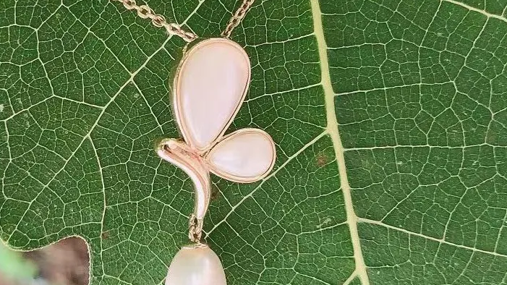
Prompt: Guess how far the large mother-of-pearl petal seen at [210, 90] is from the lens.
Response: about 11.6 centimeters

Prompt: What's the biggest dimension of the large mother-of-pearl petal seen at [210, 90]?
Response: about 1.1 centimeters

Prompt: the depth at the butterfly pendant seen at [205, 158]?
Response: about 11.8 centimeters

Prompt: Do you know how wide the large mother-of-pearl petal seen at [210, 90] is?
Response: about 0.7 centimeters

